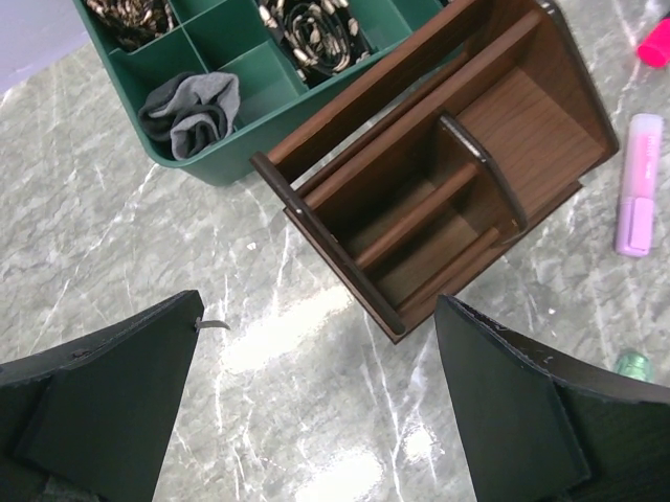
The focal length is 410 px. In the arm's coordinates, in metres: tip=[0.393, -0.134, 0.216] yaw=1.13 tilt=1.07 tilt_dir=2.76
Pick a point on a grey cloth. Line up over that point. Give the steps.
Grey cloth: pixel (190, 112)
Where the gripper would land: (351, 317)
Error right in the picture ≈ -0.114 m
Error up in the picture ≈ 0.146 m
Picture right, in the arm's axes = (cos(yaw), sin(yaw)) = (cos(1.13), sin(1.13)) = (0.427, 0.904)
Picture up, in the arm's axes = (-sin(yaw), cos(yaw)) = (-0.904, 0.427)
Move = error right × picture right + error up × picture up = -0.114 × (0.427, 0.904) + 0.146 × (-0.904, 0.427) = (-0.181, -0.041) m
New position = tip + move = (0.393, -0.134) + (-0.181, -0.041) = (0.212, -0.175) m
Length of the move = √((-0.181)² + (-0.041)²) = 0.186 m
Lined up before moving (within 0.02 m)? 0.186 ≥ 0.02, so no
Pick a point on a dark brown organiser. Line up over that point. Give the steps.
Dark brown organiser: pixel (475, 157)
Where the gripper would land: (351, 317)
Error right in the picture ≈ 0.080 m
Error up in the picture ≈ 0.090 m
Picture right, in the arm's axes = (cos(yaw), sin(yaw)) = (cos(1.13), sin(1.13)) = (0.427, 0.904)
Picture up, in the arm's axes = (-sin(yaw), cos(yaw)) = (-0.904, 0.427)
Move = error right × picture right + error up × picture up = 0.080 × (0.427, 0.904) + 0.090 × (-0.904, 0.427) = (-0.047, 0.111) m
New position = tip + move = (0.393, -0.134) + (-0.047, 0.111) = (0.346, -0.023) m
Length of the move = √((-0.047)² + 0.111²) = 0.121 m
Lined up before moving (within 0.02 m)? 0.121 ≥ 0.02, so no
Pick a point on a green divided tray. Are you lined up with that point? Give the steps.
Green divided tray: pixel (220, 36)
Where the gripper would land: (351, 317)
Error right in the picture ≈ -0.111 m
Error up in the picture ≈ 0.238 m
Picture right, in the arm's axes = (cos(yaw), sin(yaw)) = (cos(1.13), sin(1.13)) = (0.427, 0.904)
Picture up, in the arm's axes = (-sin(yaw), cos(yaw)) = (-0.904, 0.427)
Move = error right × picture right + error up × picture up = -0.111 × (0.427, 0.904) + 0.238 × (-0.904, 0.427) = (-0.263, 0.001) m
New position = tip + move = (0.393, -0.134) + (-0.263, 0.001) = (0.130, -0.133) m
Length of the move = √((-0.263)² + 0.001²) = 0.263 m
Lined up (within 0.02 m)? 0.263 ≥ 0.02, so no
